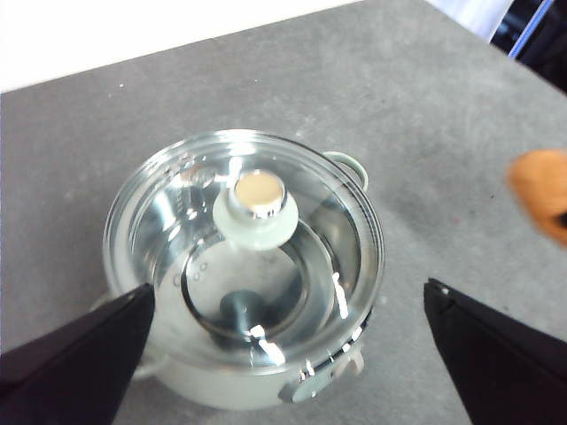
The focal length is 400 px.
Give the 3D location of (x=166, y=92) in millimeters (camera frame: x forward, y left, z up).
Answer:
(649, 199, 194)

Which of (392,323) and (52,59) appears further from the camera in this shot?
(52,59)

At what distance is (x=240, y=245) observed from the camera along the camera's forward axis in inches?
12.32

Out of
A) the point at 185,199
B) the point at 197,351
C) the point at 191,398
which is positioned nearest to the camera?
the point at 197,351

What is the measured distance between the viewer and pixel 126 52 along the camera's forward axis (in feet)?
2.238

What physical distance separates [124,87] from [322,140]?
326mm

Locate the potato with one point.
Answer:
[540,196]

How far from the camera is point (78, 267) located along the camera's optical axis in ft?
1.502

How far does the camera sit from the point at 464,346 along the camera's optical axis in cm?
10.8

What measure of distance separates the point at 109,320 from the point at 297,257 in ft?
1.217

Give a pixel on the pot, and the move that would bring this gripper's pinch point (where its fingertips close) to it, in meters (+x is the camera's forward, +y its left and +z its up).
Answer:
[258, 373], offset (0.160, 0.023, -0.089)

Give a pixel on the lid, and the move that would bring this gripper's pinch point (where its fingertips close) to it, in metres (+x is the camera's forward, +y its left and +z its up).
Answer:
[244,257], offset (0.344, 0.055, -0.026)

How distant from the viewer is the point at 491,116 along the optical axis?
2.429ft

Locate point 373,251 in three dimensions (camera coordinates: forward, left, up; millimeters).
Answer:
(375, -78, -35)

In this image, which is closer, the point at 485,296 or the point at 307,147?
the point at 307,147

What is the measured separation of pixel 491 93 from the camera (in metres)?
0.787

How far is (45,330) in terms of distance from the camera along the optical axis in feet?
1.359

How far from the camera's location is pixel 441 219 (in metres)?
0.578

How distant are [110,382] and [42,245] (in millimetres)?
435

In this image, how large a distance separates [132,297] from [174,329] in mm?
205
